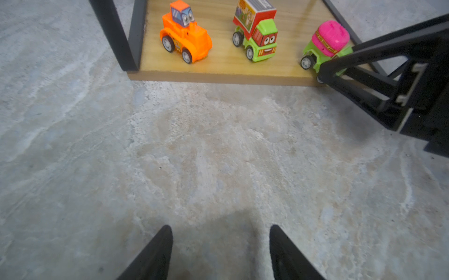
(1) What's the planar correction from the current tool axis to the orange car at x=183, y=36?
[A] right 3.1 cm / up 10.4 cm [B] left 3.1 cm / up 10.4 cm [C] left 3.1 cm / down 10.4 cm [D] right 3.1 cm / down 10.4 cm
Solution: B
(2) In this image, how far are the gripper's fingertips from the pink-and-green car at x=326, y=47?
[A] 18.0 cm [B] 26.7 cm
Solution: A
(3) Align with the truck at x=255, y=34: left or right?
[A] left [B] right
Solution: B
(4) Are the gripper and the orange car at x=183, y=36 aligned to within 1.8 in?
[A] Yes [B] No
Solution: B
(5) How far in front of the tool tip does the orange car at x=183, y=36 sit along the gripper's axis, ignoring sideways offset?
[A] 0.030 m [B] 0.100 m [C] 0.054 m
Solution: B
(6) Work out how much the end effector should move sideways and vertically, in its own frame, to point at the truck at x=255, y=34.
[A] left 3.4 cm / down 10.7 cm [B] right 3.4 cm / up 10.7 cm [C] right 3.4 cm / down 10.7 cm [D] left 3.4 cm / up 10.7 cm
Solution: B
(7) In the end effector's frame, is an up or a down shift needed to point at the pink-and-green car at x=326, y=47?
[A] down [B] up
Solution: B
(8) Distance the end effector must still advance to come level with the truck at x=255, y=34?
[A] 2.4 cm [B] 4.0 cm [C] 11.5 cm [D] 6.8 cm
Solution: C
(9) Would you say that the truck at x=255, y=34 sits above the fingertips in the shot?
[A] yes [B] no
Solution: A
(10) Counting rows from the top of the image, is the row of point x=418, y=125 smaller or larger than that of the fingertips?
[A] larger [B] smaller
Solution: B
